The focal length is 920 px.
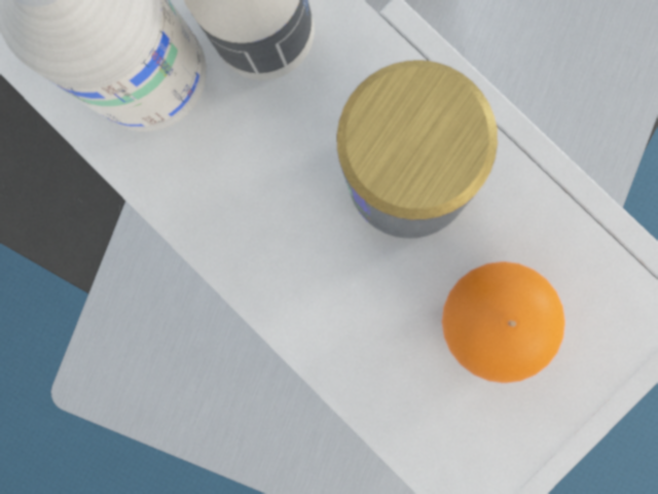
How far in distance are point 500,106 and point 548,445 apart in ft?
0.593

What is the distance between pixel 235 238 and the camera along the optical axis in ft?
1.630

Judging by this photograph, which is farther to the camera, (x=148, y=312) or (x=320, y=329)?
(x=148, y=312)

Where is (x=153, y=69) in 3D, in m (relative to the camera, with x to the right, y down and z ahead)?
(-0.080, -0.081, 0.417)

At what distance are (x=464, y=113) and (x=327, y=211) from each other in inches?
5.52

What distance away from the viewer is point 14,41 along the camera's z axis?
0.379m

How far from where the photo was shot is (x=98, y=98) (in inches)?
16.52

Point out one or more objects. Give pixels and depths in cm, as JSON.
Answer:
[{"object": "can", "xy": [415, 146], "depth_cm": 37.1}]

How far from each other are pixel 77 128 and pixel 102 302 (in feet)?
1.353

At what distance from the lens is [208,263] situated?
49.7cm

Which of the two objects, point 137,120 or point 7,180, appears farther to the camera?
point 7,180

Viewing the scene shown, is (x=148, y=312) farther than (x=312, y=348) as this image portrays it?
Yes

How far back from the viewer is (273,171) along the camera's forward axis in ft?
1.632

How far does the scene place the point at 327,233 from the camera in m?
0.494

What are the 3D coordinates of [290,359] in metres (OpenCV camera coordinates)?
(-0.021, 0.060, 0.491)

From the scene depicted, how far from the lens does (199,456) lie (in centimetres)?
87.7

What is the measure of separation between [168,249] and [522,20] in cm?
40.8

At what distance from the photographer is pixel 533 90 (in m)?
0.878
